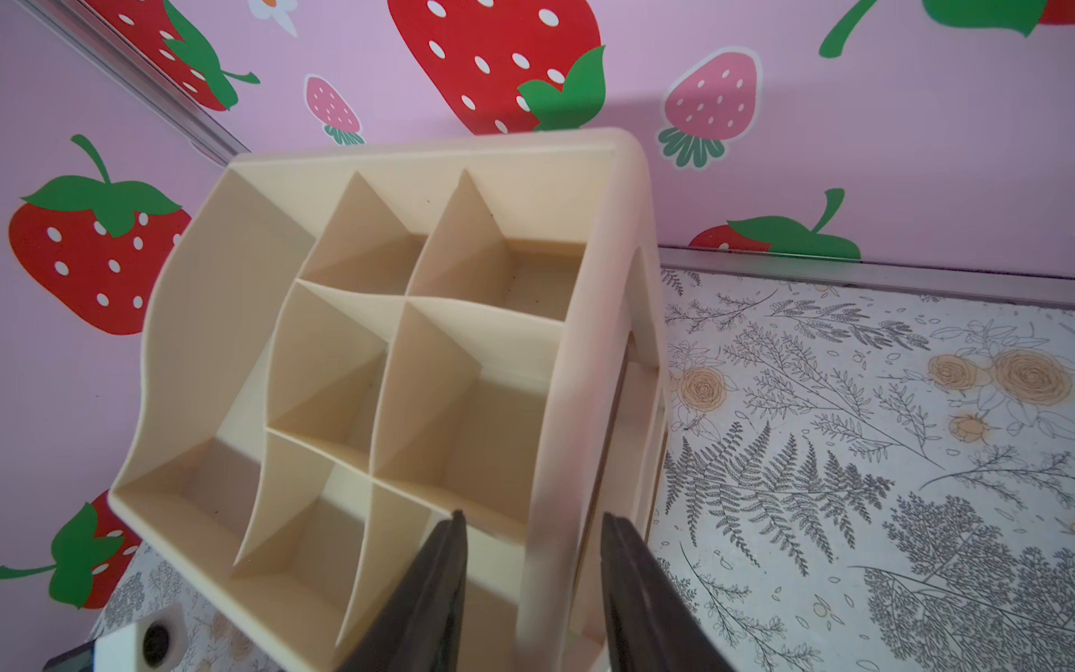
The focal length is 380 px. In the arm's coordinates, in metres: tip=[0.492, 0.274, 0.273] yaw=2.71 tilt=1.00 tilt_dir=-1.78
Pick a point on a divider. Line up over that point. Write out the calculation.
Divider: at (364, 227)
Going straight down, the gripper lands at: (532, 544)
Gap right in the image ≈ -0.076 m
Gap up in the image ≈ 0.113 m
Image right, in the arm's axes = (cos(yaw), sin(yaw)) = (cos(2.71), sin(2.71)) = (-0.908, 0.418)
Image up, in the arm's axes = (-sin(yaw), cos(yaw)) = (-0.418, -0.908)
Move = gap right · image right + gap up · image up = -0.076 · (-0.908, 0.418) + 0.113 · (-0.418, -0.908) = (0.022, -0.134) m
Target = tip + move = (0.492, 0.274) + (0.022, -0.134) = (0.514, 0.140) m
Distance to move = √(0.022² + (-0.134)²) = 0.136 m
Lined up to begin with (within 0.02 m)? 0.136 ≥ 0.02, so no
